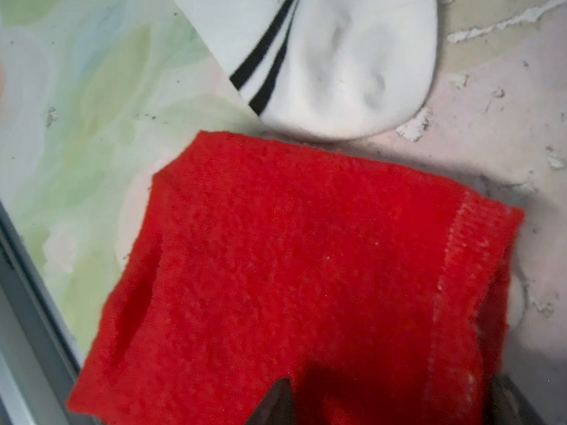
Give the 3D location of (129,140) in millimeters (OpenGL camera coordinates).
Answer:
(-57, 27, -165)

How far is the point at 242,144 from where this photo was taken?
120 mm

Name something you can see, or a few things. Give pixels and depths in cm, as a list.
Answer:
- plain red sock [294, 271]: 10.8 cm

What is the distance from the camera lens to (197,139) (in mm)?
134

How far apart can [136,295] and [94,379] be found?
1.07 inches

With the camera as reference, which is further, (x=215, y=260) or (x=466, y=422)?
(x=215, y=260)

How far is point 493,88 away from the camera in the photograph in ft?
0.317

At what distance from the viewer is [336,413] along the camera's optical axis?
98 millimetres

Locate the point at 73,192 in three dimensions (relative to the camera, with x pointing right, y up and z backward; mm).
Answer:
(-81, 9, -177)

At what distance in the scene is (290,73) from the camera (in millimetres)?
121

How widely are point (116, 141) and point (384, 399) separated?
0.447ft

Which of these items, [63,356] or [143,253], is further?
[63,356]

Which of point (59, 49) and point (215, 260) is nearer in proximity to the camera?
point (215, 260)

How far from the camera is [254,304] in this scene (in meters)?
0.114

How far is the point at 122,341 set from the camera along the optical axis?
0.462 ft

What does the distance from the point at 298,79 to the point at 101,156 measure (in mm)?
93

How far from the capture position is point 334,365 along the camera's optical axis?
9.9 cm
